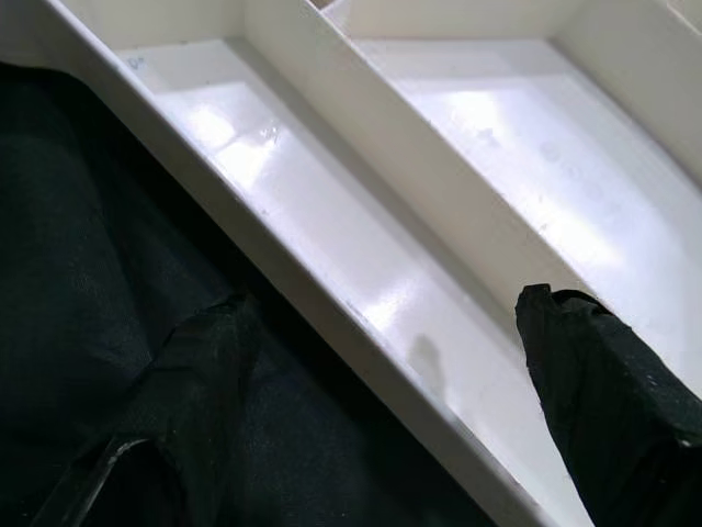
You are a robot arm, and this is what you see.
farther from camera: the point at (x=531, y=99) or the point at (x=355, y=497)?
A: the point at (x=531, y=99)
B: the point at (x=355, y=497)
A
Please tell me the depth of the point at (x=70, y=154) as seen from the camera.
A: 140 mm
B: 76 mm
A
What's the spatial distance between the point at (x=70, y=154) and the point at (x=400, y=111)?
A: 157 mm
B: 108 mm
B
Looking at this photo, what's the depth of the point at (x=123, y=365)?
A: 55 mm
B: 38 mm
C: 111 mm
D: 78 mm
C
